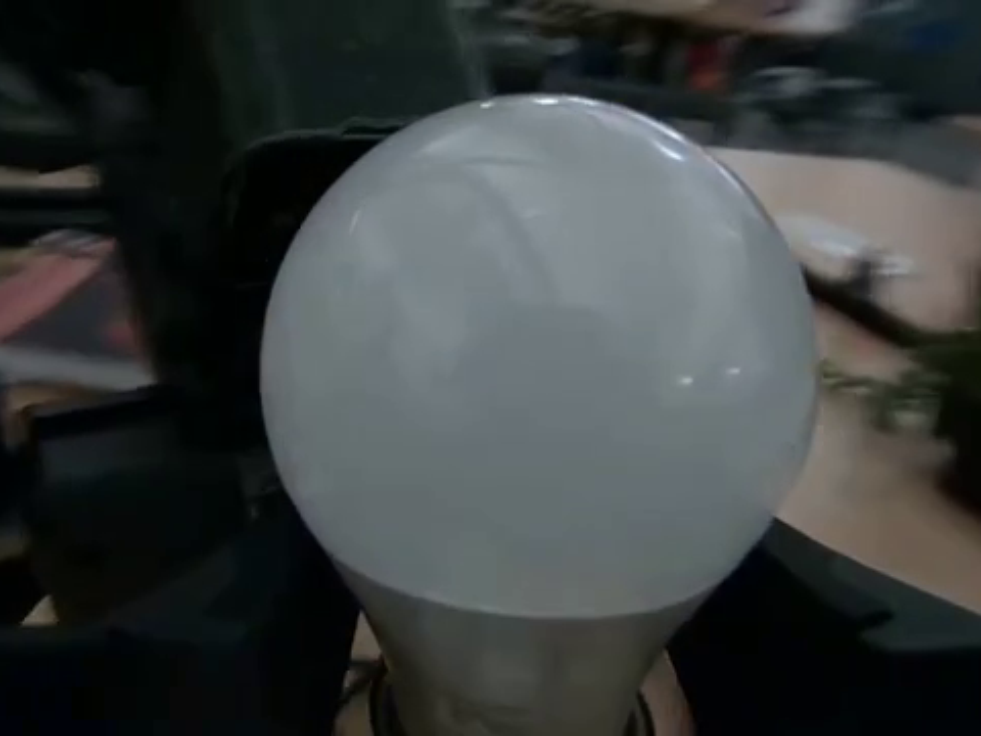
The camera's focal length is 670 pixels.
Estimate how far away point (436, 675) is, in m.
0.071
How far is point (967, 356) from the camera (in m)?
0.321
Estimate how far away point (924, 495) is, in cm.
35.6
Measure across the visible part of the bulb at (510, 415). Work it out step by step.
Physical size: about 5.2 cm
Edge pixels: (264, 415), (812, 415)
Size in the image = 812 - 264 = 548 px
